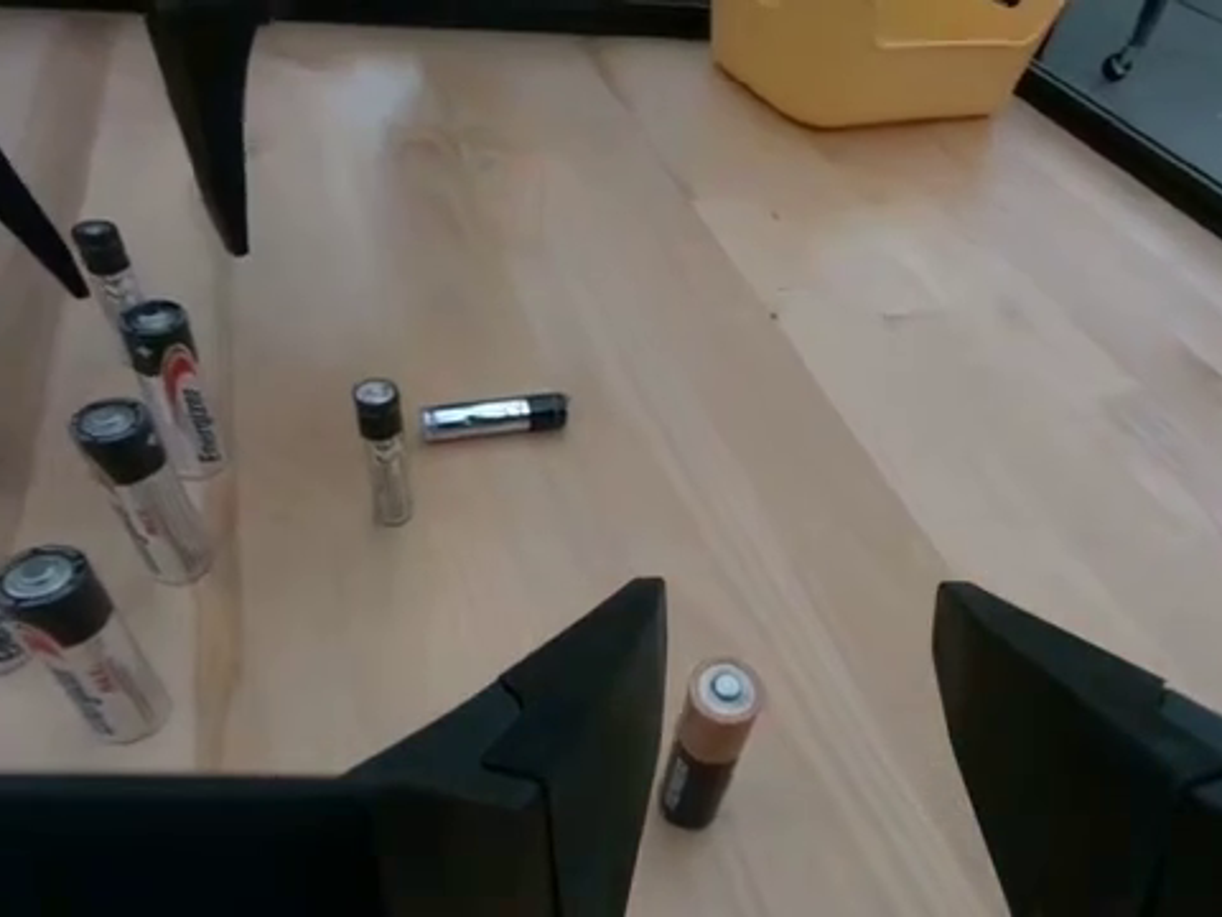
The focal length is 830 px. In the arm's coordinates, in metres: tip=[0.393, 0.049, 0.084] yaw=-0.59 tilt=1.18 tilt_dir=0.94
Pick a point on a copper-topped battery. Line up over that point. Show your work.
Copper-topped battery: at (703, 739)
Where the gripper would land: (727, 878)
Gap right in the picture ≈ -0.009 m
Gap up in the picture ≈ 0.010 m
Picture right, in the arm's axes = (cos(yaw), sin(yaw)) = (cos(-0.59), sin(-0.59)) = (0.831, -0.556)
Picture up, in the arm's axes = (-sin(yaw), cos(yaw)) = (0.556, 0.831)
Move = gap right · picture right + gap up · picture up = -0.009 · (0.831, -0.556) + 0.010 · (0.556, 0.831) = (-0.002, 0.013) m
Target = tip + move = (0.393, 0.049) + (-0.002, 0.013) = (0.391, 0.062) m
Distance to move = √((-0.002)² + 0.013²) = 0.013 m
Lined up before the move (within 0.02 m)? 0.013 < 0.02, so yes
